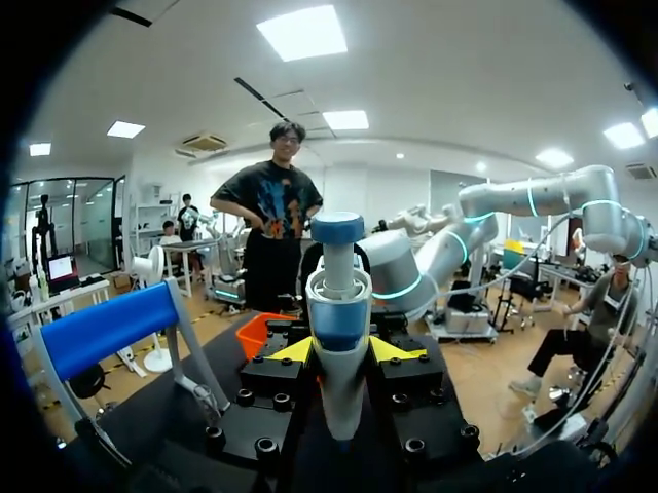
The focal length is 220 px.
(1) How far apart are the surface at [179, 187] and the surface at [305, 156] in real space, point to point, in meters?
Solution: 3.11 m
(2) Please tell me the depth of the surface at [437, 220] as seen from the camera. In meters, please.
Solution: 1.57 m
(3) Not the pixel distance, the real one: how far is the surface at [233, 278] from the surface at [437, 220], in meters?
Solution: 2.48 m
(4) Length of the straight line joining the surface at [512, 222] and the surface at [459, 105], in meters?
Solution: 4.05 m
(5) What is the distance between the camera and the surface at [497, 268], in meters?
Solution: 2.00 m
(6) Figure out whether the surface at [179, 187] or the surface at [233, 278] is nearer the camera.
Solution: the surface at [233, 278]
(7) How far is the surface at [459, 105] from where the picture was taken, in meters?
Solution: 1.84 m
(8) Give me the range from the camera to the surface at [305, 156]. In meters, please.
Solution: 4.43 m
